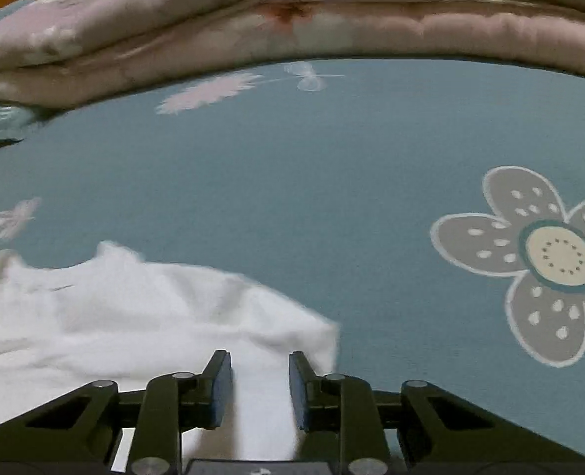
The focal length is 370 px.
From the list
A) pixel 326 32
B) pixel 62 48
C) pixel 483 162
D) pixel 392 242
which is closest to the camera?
pixel 392 242

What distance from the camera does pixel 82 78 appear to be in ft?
1.965

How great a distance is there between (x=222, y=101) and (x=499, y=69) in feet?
1.238

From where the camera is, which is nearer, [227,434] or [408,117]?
[227,434]

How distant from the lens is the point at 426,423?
66 millimetres

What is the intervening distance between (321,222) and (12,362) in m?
0.224

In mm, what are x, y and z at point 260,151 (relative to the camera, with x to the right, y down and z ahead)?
(-28, -78, 325)

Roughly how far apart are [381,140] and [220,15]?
0.378 m

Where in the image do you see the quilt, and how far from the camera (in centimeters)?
[322,10], 45.9 centimeters

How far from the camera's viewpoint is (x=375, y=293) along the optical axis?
19.4cm

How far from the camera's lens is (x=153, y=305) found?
189 millimetres

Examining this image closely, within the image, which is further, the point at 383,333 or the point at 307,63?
the point at 307,63

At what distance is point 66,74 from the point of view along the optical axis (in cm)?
59.7

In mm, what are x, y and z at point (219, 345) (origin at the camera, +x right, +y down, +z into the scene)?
(-32, 48, 156)

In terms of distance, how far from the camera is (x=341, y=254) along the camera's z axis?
21.9 cm

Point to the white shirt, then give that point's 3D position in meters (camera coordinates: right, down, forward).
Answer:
[74, 322], at (-0.130, 0.049, 0.189)

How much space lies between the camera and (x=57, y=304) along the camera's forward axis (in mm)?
217

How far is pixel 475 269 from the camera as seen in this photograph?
0.193 m

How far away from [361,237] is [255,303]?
8.2 cm
